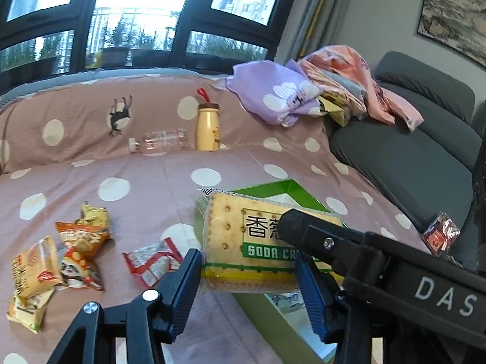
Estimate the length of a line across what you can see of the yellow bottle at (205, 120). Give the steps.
True size ≈ 6.5 cm
Edges: (196, 120), (219, 120)
Size in the image = 219 - 196 = 23 px
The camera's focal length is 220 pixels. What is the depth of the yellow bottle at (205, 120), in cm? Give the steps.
Distance from the camera = focal length · true size / size in the image = 220 · 6.5 / 23 = 62.2 cm
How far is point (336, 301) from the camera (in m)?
0.069
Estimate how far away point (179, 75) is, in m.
0.552
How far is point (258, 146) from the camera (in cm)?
69.6
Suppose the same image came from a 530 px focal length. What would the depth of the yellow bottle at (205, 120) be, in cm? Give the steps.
Distance from the camera = focal length · true size / size in the image = 530 · 6.5 / 23 = 149.8 cm
